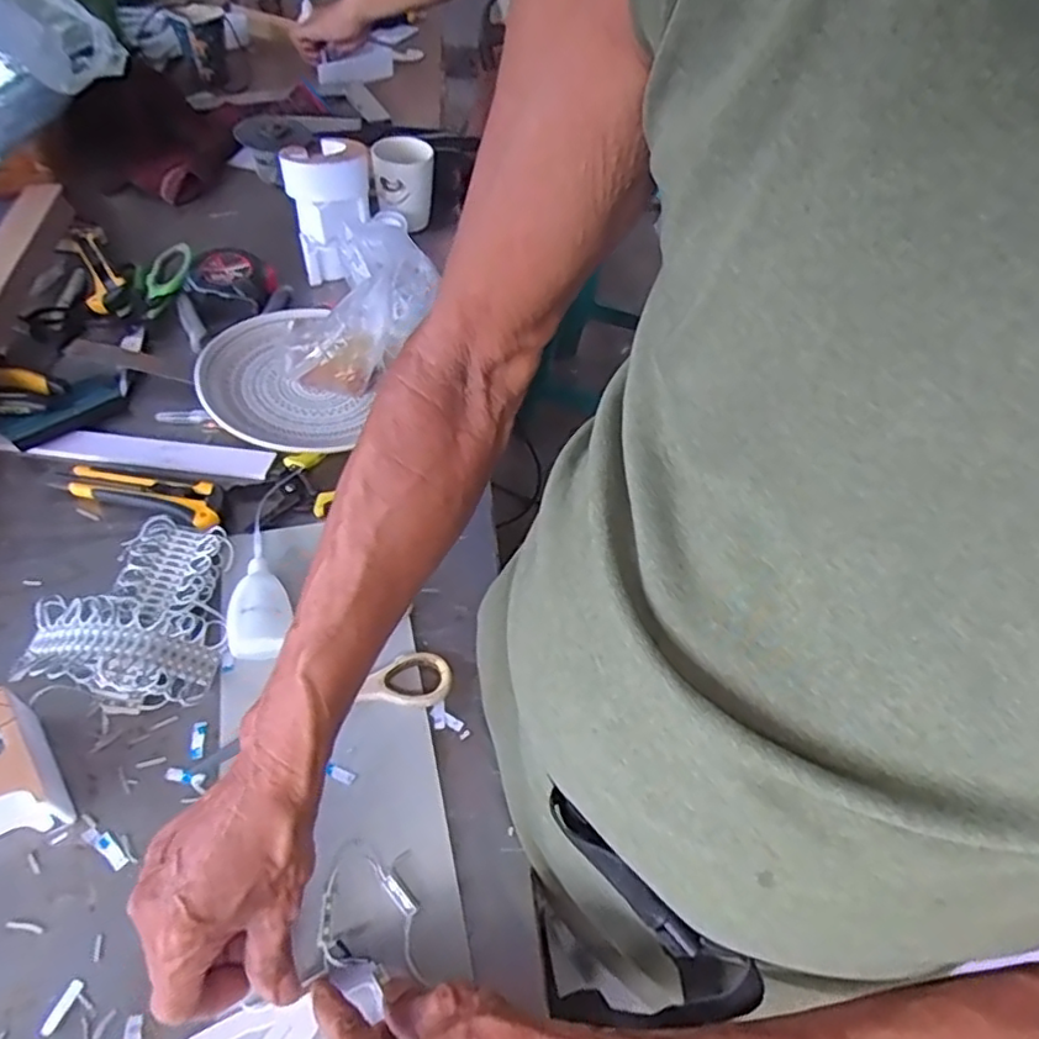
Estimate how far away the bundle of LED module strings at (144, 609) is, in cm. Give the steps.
Edges: (16, 661), (220, 661)
Real size across the line of sight ~ 15.0 cm
Apparent size = 220 - 16 = 204 px
Focal length ~ 710 px
Distance from the camera = focal length * real size / apparent size = 710 * 15.0 / 204 = 52.2 cm
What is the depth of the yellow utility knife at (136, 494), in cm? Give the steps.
Edges: (53, 480), (221, 523)
Real size across the line of sight ~ 14.6 cm
Apparent size = sqrt((221 - 53)**2 + (523 - 480)**2) = 173 px
Distance from the camera = focal length * real size / apparent size = 710 * 14.6 / 173 = 59.9 cm
